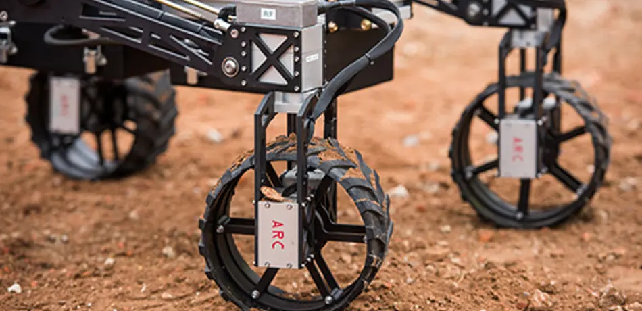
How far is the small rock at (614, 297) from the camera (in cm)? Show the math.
Edge pixels: (599, 298), (626, 298)
Real size ~ 10.9 cm
Size in the image = 626 - 599 = 27 px
Focal length ~ 1010 px
Depth = focal length * real size / size in the image = 1010 * 10.9 / 27 = 407.7 cm
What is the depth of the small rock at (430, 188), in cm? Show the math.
Edge pixels: (422, 188), (440, 187)
Real size ~ 10.2 cm
Size in the image = sqrt((440 - 422)**2 + (188 - 187)**2) = 18 px
Depth = focal length * real size / size in the image = 1010 * 10.2 / 18 = 572.3 cm
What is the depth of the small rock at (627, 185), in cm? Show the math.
Edge pixels: (618, 184), (637, 184)
Real size ~ 10.2 cm
Size in the image = 637 - 618 = 19 px
Depth = focal length * real size / size in the image = 1010 * 10.2 / 19 = 542.2 cm
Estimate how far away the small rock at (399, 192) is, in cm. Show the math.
Edge pixels: (387, 192), (408, 192)
Real size ~ 11.5 cm
Size in the image = 408 - 387 = 21 px
Depth = focal length * real size / size in the image = 1010 * 11.5 / 21 = 553.1 cm
